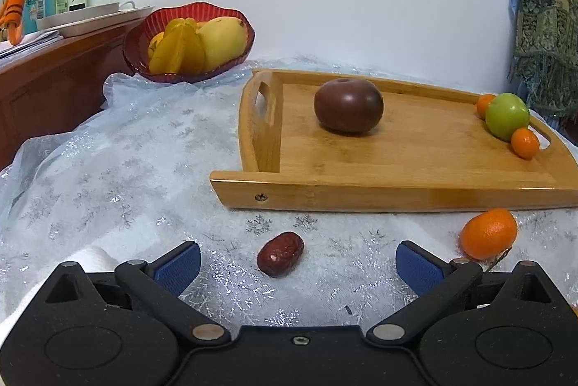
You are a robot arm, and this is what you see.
Q1. Would turning the camera left reduce the error in centring the small tangerine at [525, 143]? Return JSON.
A1. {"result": "no"}

Q2. Of the statements the dark brown fruit at [348, 105] is nearer or the mango is nearer, regarding closeness to the lens, which one holds? Return JSON.
A2. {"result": "the dark brown fruit is nearer"}

Q3. If you cut the picture in two and binned the half with the small tangerine at [525, 143], which half, left or right, did you bin? Return JSON.
A3. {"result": "right"}

Q4. If a sorter got both items wrong, which would it have put in the 'small' bin: the dark brown fruit at [348, 105] or the red date? Return JSON.
A4. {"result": "the dark brown fruit"}

Q5. To have a horizontal scan of the image reach the starfruit before the mandarin at [488, 233], should it begin at the left or right edge? Return JSON.
A5. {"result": "left"}

Q6. Would the mango lead if the mango and the small tangerine at [525, 143] got reeled in toward the camera together? Return JSON.
A6. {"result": "no"}

